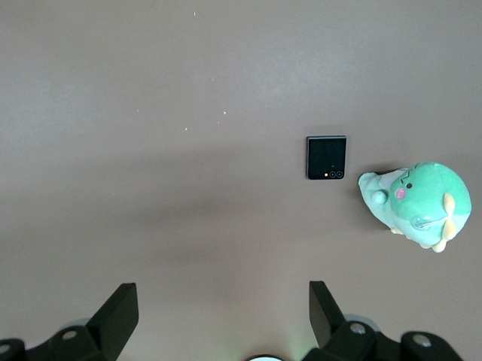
Does a 0.2 meters opening suffice to grasp the black phone across its width? (yes/no) Yes
I want the one farther from the camera, the green plush toy or the black phone. Comparing how far the green plush toy and the black phone are from the camera, the farther is the black phone.
How far does the green plush toy near (422, 199) sit from the black phone near (325, 150)? No need to be exact. As the crow flies, the black phone near (325, 150) to the green plush toy near (422, 199) is 0.20 meters.
